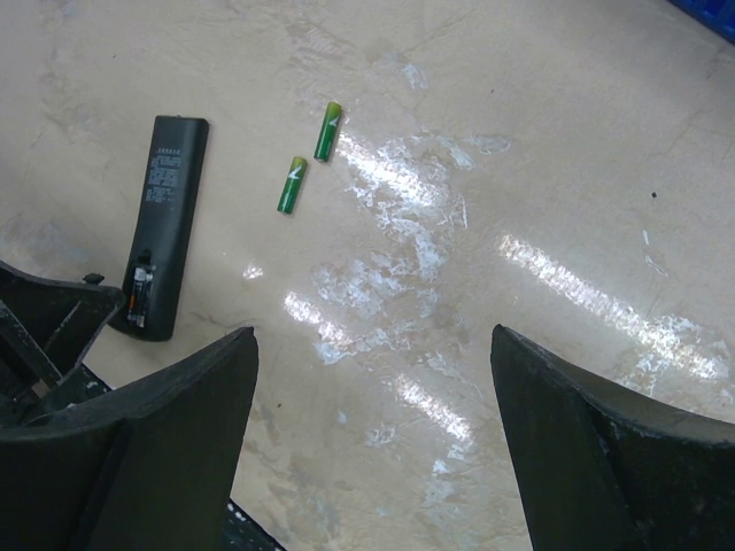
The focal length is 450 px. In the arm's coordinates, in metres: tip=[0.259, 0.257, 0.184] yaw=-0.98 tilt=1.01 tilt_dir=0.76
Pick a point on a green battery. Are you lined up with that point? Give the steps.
Green battery: at (327, 134)
Where the gripper would land if lowered straight down: (440, 335)
Error right in the image ≈ -0.078 m
Error up in the image ≈ 0.147 m
Image right, in the arm's axes = (cos(yaw), sin(yaw)) = (cos(-0.98), sin(-0.98)) = (0.557, -0.830)
Image up, in the arm's axes = (-sin(yaw), cos(yaw)) = (0.830, 0.557)
Move = error right · image right + error up · image up = -0.078 · (0.557, -0.830) + 0.147 · (0.830, 0.557) = (0.079, 0.147) m
New position = tip + move = (0.259, 0.257) + (0.079, 0.147) = (0.338, 0.404) m
Distance to move = √(0.079² + 0.147²) = 0.167 m
Lined up (within 0.02 m)? 0.167 ≥ 0.02, so no
